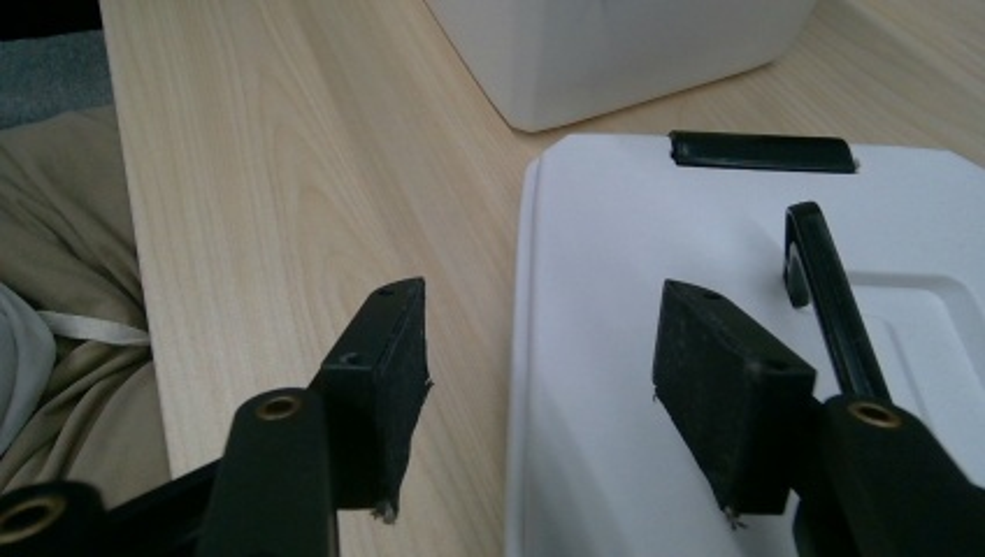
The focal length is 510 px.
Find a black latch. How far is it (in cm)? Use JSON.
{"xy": [758, 152], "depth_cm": 19.0}
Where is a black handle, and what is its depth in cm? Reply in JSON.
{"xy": [825, 288], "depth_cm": 9.9}
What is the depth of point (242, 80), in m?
0.251
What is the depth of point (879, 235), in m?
0.174
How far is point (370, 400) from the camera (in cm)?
7.3
